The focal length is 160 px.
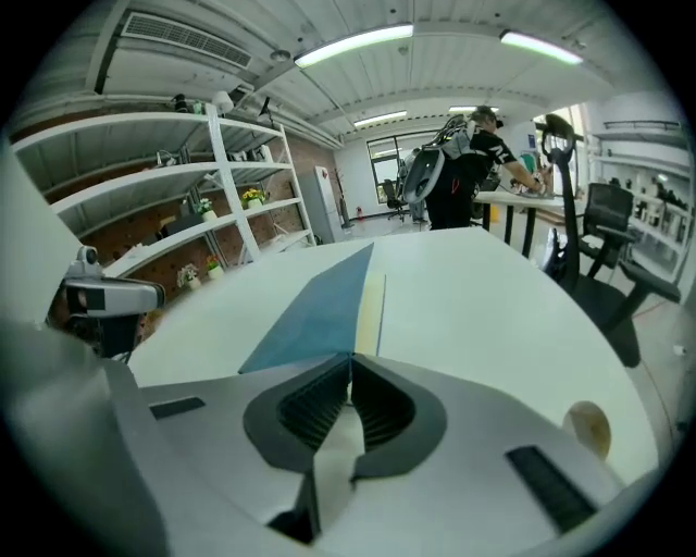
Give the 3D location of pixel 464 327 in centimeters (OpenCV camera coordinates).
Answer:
(12.2, 5.7, 14.8)

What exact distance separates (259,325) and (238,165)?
4.956 ft

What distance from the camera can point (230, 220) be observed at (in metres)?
1.033

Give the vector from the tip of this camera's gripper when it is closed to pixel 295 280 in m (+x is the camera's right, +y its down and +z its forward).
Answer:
(-0.113, -0.039, 0.247)

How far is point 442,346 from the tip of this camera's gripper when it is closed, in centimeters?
10.3

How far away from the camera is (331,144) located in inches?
156.75

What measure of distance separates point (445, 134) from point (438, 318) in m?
1.512

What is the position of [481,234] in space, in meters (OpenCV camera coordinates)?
(0.344, -0.103, 0.356)

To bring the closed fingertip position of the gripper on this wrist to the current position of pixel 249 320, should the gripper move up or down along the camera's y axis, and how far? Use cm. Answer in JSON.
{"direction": "down", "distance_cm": 2.6}

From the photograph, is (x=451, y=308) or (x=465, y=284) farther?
(x=465, y=284)

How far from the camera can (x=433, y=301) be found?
0.646 ft

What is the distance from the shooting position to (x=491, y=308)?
158 mm

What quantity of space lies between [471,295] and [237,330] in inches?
13.85

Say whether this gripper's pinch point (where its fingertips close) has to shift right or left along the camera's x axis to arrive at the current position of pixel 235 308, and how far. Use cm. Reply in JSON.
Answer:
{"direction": "left", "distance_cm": 23.1}

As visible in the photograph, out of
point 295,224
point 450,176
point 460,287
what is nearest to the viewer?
point 460,287

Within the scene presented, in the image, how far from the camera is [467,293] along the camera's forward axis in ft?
0.630

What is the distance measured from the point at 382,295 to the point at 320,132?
14.310ft

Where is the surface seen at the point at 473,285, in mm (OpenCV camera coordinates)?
(176, 16, 201)

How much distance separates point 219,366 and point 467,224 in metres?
1.530

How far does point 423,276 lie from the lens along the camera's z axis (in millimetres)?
252

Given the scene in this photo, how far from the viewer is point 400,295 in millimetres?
225

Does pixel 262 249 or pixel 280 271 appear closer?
pixel 280 271

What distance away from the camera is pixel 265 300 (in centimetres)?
29.9

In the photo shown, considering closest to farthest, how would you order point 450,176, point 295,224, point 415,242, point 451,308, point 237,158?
point 451,308 → point 415,242 → point 450,176 → point 237,158 → point 295,224

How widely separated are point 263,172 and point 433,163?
68.58 inches

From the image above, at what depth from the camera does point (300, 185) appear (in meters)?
2.596

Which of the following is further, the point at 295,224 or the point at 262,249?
the point at 295,224
